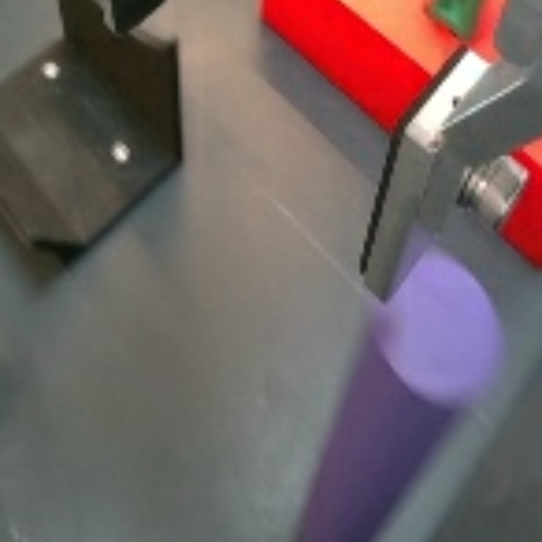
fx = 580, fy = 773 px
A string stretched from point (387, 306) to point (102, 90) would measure 276 mm.
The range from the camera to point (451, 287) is 156 mm.
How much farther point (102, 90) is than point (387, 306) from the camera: 218 mm.
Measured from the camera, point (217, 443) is 289 mm away.
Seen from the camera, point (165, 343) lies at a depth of 309 mm.
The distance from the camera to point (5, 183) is 308 mm.
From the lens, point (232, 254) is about 335 mm away.
